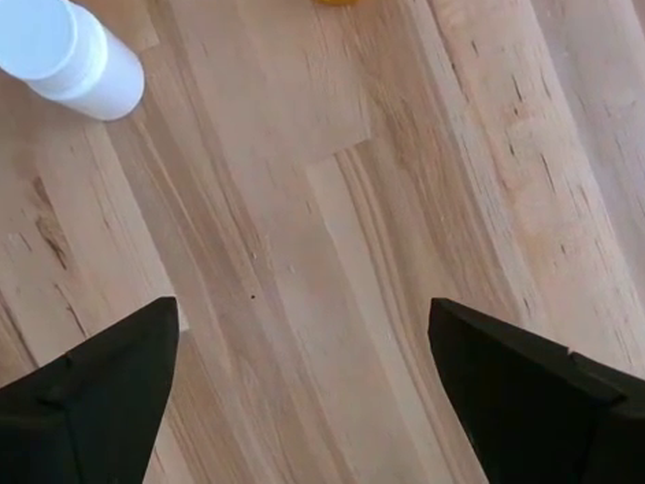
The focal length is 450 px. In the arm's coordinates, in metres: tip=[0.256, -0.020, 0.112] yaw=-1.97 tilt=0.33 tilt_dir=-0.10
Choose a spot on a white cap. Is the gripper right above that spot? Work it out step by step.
White cap: at (39, 45)
Where the gripper would land: (311, 263)
Gap right in the image ≈ -0.100 m
Gap up in the image ≈ 0.087 m
Image right, in the arm's axes = (cos(yaw), sin(yaw)) = (cos(-1.97), sin(-1.97)) = (-0.389, -0.921)
Image up, in the arm's axes = (-sin(yaw), cos(yaw)) = (0.921, -0.389)
Move = gap right * image right + gap up * image up = -0.100 * (-0.389, -0.921) + 0.087 * (0.921, -0.389) = (0.119, 0.058) m
Goal = tip + move = (0.256, -0.020) + (0.119, 0.058) = (0.375, 0.038) m
Distance to move = sqrt(0.119^2 + 0.058^2) = 0.132 m
Lined up (within 0.02 m)? 0.132 >= 0.02, so no
